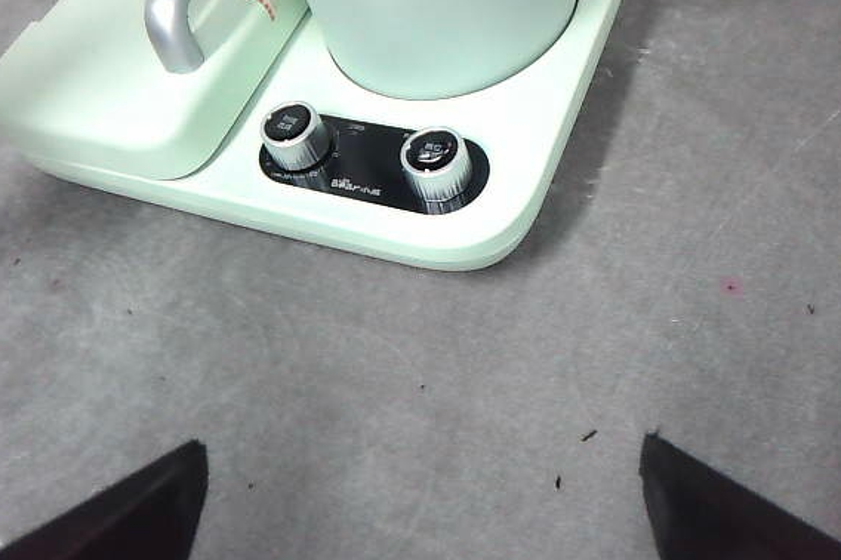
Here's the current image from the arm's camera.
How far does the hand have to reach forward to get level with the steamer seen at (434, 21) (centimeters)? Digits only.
25.2
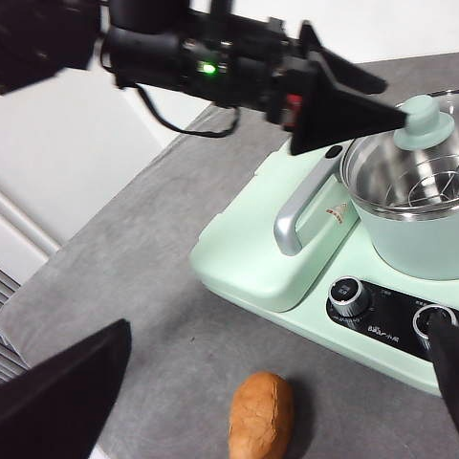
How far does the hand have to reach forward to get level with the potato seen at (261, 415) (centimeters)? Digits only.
19.2
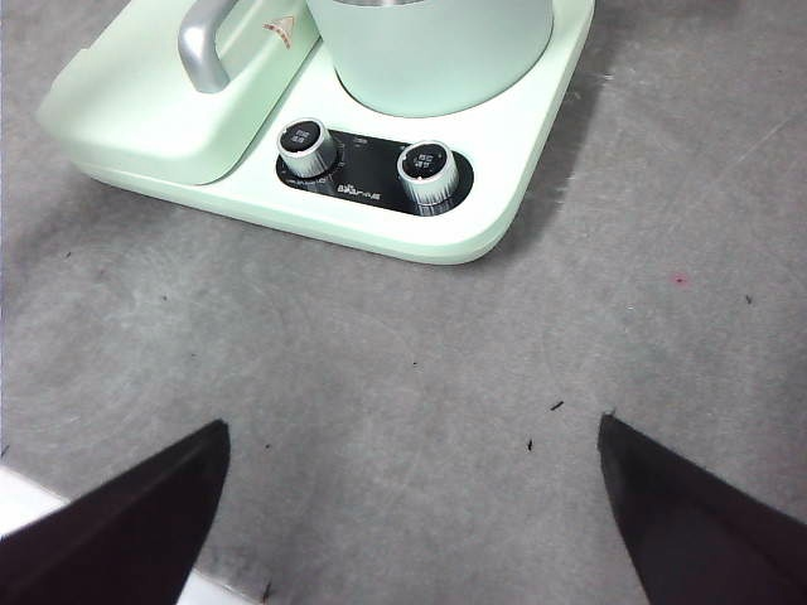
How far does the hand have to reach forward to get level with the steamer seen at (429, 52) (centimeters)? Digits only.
25.1
